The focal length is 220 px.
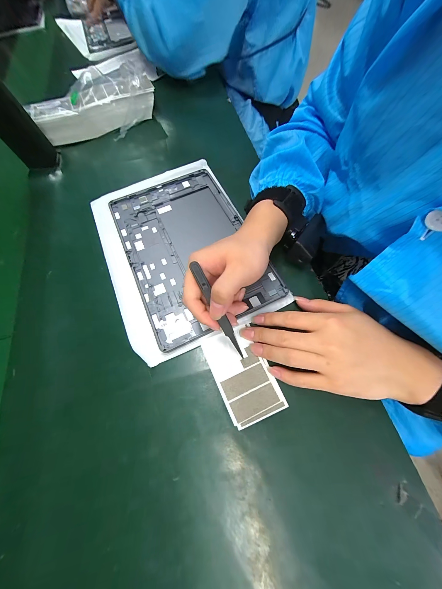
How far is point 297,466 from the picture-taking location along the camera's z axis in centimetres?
20.9

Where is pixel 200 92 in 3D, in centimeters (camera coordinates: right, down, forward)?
(-4.6, -46.8, 50.3)

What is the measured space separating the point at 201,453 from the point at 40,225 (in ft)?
1.268

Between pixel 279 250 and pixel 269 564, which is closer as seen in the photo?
pixel 269 564

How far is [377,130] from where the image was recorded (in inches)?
7.47

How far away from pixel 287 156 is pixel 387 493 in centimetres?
35.9

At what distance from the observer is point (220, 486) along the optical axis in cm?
20.3

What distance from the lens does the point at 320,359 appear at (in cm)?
20.7

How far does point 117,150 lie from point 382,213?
0.474 m

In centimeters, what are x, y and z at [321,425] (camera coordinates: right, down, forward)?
(10.2, 13.2, 21.9)

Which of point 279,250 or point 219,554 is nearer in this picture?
point 219,554

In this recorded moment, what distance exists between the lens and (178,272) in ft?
0.947

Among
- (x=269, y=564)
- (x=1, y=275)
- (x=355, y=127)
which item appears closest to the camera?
(x=269, y=564)

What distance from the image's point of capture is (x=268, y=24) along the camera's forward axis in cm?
48.0

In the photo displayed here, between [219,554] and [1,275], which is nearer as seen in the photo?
[219,554]

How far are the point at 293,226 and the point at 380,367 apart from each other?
6.89 inches

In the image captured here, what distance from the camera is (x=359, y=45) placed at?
0.670 ft

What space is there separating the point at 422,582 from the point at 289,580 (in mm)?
106

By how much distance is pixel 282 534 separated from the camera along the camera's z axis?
0.613 ft

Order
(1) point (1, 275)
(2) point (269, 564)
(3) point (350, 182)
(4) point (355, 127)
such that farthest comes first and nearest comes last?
(1) point (1, 275) → (3) point (350, 182) → (4) point (355, 127) → (2) point (269, 564)

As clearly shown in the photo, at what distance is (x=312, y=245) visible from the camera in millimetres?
274

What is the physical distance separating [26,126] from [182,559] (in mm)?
582

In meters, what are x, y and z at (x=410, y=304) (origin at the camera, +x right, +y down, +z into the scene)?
(0.162, 0.009, 0.185)
